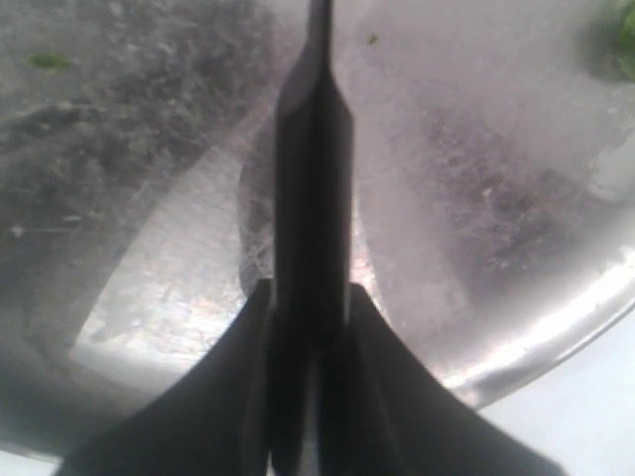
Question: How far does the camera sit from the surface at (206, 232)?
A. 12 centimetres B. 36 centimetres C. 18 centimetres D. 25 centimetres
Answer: A

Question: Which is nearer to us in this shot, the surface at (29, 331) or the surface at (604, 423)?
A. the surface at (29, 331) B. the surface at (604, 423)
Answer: A

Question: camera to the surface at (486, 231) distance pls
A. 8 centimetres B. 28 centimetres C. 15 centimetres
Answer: C

